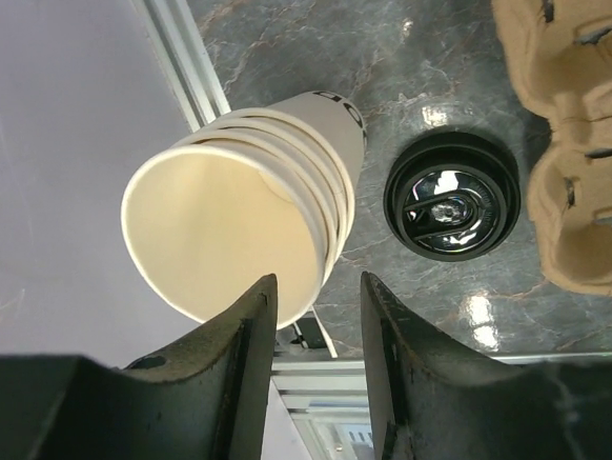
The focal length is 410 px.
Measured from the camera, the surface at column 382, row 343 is 0.086 meters away.
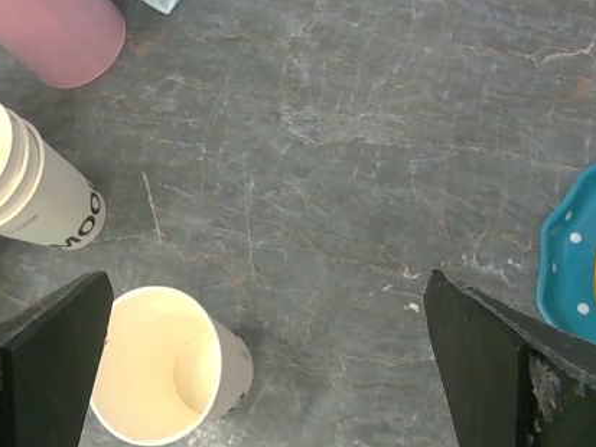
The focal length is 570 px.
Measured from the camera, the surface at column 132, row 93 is 0.523 meters away.
